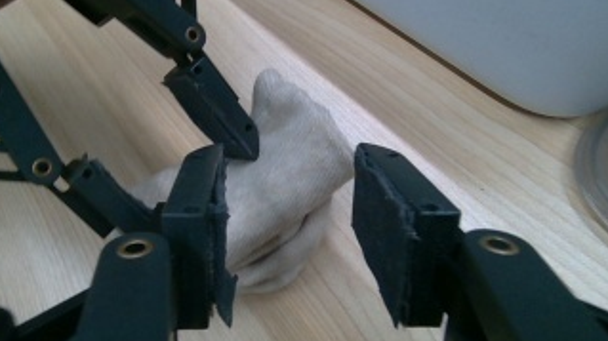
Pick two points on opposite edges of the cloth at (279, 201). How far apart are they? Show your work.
Real span ≈ 6.9 cm
Edge pixels: (249, 291), (313, 101)
Apparent span = √((313 − 249)² + (291 − 101)²) = 200 px
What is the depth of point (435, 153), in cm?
17.4
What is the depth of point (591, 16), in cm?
12.7
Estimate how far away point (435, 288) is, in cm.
7.2
